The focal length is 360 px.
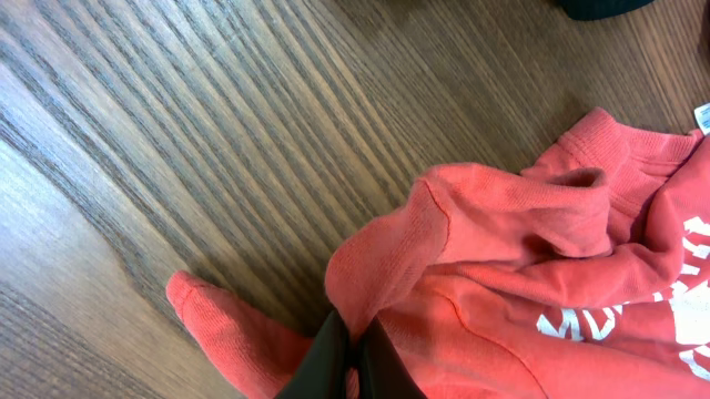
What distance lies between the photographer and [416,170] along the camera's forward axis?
159 mm

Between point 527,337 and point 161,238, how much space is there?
158mm

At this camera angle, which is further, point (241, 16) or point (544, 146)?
point (544, 146)

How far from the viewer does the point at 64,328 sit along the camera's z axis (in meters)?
0.139

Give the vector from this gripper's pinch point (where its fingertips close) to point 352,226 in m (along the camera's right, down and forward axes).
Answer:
(-0.001, -0.022, 0.063)

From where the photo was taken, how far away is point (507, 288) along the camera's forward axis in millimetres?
154

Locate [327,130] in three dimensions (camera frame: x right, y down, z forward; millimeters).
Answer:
(-11, -29, 148)

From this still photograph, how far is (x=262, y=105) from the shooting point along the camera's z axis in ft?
0.460

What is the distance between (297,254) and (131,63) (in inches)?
3.74

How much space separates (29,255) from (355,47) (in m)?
0.146

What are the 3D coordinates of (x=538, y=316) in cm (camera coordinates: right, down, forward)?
(8.4, 5.3, 16.4)

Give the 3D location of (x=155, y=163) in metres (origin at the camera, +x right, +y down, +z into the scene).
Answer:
(-0.076, -0.014, 0.135)

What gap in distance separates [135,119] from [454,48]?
5.10 inches

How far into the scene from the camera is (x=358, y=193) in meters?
0.156

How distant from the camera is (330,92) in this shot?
0.145 meters

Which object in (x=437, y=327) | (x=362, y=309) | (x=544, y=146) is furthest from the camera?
(x=544, y=146)

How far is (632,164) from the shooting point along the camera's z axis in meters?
0.174

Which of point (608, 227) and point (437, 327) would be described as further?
point (608, 227)

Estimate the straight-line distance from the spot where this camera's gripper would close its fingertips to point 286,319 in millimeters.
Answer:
73

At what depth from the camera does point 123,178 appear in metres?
0.134

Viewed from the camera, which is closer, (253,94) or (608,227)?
(253,94)

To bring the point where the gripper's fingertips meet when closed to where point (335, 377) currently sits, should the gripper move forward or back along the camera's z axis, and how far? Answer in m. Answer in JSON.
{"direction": "back", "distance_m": 0.033}

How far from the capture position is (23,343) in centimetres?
13.7

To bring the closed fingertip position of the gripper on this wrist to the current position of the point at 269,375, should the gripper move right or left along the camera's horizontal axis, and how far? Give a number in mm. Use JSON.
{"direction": "left", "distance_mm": 32}

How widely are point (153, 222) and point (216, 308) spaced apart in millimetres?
42

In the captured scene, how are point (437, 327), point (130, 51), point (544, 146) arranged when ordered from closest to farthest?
point (130, 51)
point (437, 327)
point (544, 146)

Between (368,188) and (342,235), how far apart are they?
23mm
